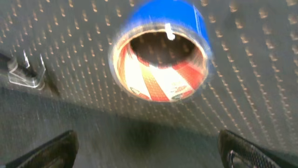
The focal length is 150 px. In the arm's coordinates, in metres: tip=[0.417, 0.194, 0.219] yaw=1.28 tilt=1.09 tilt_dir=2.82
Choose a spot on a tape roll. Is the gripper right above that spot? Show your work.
Tape roll: pixel (160, 51)
Spot straight below the gripper: (140, 167)
Gap right in the picture ≈ 0.012 m
Gap up in the picture ≈ 0.093 m
Picture right, in the arm's axes = (cos(yaw), sin(yaw)) = (cos(1.28), sin(1.28)) = (0.287, 0.958)
Picture up, in the arm's axes = (-sin(yaw), cos(yaw)) = (-0.958, 0.287)
Move = gap right × picture right + gap up × picture up = 0.012 × (0.287, 0.958) + 0.093 × (-0.958, 0.287) = (-0.086, 0.038) m
Target = tip + move = (0.417, 0.194) + (-0.086, 0.038) = (0.331, 0.232) m
Length of the move = √((-0.086)² + 0.038²) = 0.094 m
Lined up (within 0.02 m)? 0.094 ≥ 0.02, so no
